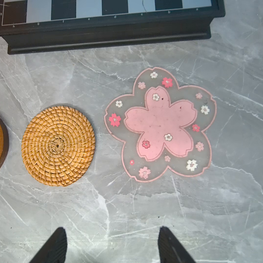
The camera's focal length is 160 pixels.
side shift to align with the tan woven rattan coaster at column 58, row 145 ... left: 7.3 centimeters
end effector to the tan woven rattan coaster at column 58, row 145 axial ... 14.6 centimeters
